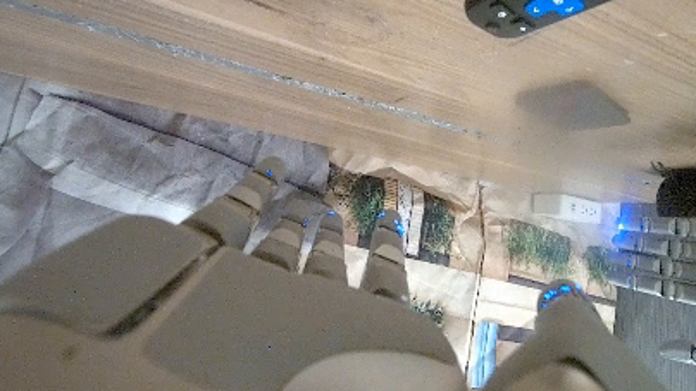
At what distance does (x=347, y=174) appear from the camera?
67.7cm

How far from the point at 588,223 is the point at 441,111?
743 mm

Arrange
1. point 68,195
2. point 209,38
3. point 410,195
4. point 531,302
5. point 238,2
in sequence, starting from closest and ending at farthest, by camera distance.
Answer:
1. point 238,2
2. point 209,38
3. point 68,195
4. point 410,195
5. point 531,302

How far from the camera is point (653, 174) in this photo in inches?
21.69

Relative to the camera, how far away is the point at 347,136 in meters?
0.588

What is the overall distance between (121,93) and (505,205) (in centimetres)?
75.9

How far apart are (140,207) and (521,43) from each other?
1.720ft

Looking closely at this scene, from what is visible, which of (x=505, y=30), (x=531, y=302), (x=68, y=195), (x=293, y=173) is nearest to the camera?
(x=505, y=30)

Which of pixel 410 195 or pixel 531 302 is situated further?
pixel 531 302

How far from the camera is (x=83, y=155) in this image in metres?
0.526

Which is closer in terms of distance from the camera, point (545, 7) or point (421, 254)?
point (545, 7)

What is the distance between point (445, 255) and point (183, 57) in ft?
1.889

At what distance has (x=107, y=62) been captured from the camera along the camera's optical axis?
0.401 metres

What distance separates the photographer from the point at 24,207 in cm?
49.7

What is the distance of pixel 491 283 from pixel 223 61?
0.669 meters

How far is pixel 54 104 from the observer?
51.6 centimetres

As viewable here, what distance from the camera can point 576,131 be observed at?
40.7 centimetres

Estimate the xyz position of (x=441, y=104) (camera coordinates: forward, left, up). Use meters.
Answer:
(0.382, -0.096, 0.086)

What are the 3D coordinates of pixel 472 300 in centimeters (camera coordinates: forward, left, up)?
(76.8, -25.4, -19.4)

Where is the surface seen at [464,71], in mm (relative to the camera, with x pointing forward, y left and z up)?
(301, -94, 93)

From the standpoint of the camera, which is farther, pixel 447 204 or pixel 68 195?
pixel 447 204

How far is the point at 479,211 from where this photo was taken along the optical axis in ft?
2.650

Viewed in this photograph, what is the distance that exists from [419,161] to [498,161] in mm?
141
